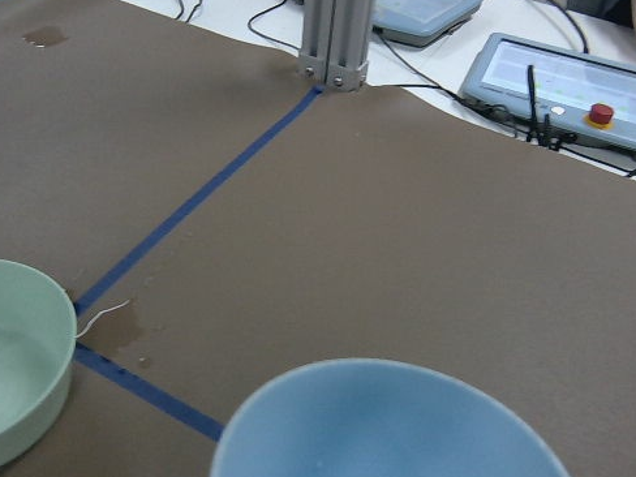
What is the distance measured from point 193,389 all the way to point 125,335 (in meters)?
0.058

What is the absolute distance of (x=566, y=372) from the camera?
0.382 m

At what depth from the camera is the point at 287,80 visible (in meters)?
0.615

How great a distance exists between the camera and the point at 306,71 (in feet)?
1.996

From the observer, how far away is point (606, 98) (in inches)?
32.11

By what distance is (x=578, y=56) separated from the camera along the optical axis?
89.5 centimetres

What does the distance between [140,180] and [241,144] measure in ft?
0.319

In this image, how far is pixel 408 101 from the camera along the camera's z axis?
0.607 metres

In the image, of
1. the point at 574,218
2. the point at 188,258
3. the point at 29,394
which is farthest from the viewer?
the point at 574,218

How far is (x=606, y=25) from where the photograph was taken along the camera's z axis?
1061 mm

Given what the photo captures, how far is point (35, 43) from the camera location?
62.2cm

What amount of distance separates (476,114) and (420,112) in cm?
24.3

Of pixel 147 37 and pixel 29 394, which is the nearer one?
pixel 29 394

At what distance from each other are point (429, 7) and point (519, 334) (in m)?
0.740

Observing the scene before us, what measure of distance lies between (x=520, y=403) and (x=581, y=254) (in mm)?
157

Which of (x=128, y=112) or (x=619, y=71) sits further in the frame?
(x=619, y=71)

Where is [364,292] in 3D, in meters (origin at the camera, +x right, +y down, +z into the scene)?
(0.032, 0.037, 0.415)

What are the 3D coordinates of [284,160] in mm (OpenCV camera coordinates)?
(-28, -67, 515)

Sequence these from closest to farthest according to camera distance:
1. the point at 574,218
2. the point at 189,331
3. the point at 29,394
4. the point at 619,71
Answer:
the point at 29,394 < the point at 189,331 < the point at 574,218 < the point at 619,71

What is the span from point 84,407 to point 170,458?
0.058 meters

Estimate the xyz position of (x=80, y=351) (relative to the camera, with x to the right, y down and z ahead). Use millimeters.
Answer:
(-141, 67, 358)

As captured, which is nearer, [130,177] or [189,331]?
[189,331]

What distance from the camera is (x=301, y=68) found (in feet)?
2.004
